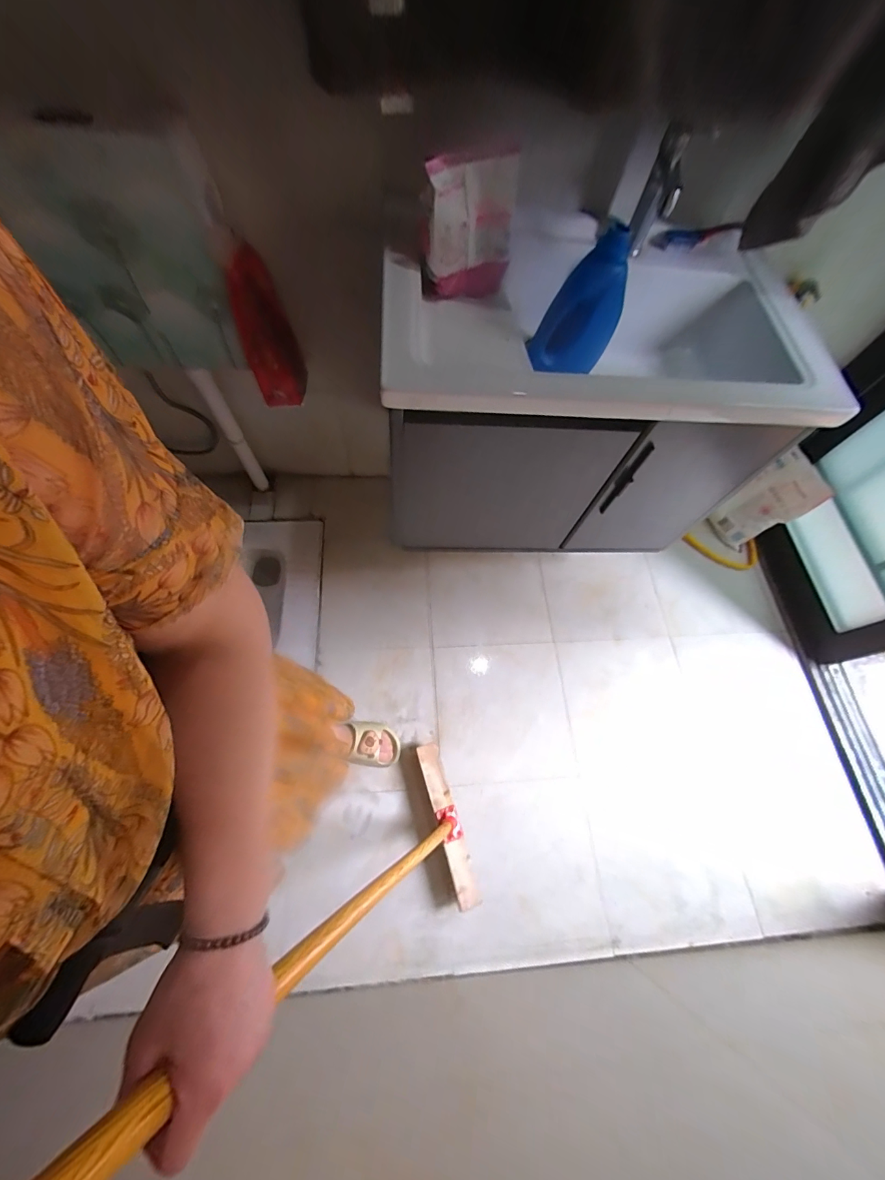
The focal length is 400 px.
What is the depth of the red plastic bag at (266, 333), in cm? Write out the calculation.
Opposite edges: (235, 241), (300, 406)
Physical span ≈ 40.1 cm
Span in pixels = sqrt((300 - 235)^2 + (406 - 241)^2) = 177 px
Distance from the camera = focal length * physical span / span in pixels = 400 * 40.1 / 177 = 90.6 cm
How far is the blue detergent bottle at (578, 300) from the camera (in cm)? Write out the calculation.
Opposite edges: (628, 227), (541, 372)
Physical span ≈ 31.2 cm
Span in pixels = sqrt((628 - 541)^2 + (372 - 227)^2) = 169 px
Distance from the camera = focal length * physical span / span in pixels = 400 * 31.2 / 169 = 73.8 cm
